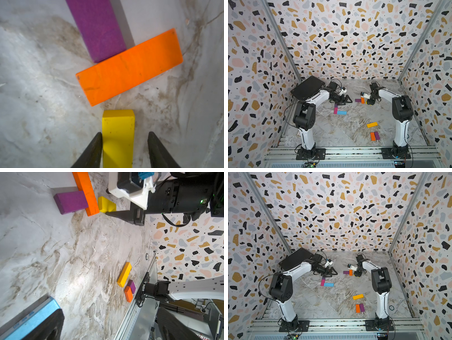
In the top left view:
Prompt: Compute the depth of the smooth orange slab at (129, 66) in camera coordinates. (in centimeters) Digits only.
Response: 7.8

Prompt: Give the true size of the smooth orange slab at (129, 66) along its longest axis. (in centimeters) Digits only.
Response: 8.8

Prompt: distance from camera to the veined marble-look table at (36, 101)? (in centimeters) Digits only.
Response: 8.6

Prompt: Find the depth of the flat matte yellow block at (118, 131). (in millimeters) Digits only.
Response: 84

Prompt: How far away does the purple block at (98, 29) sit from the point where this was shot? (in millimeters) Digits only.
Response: 70

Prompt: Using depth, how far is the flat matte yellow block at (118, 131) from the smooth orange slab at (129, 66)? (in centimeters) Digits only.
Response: 5.4

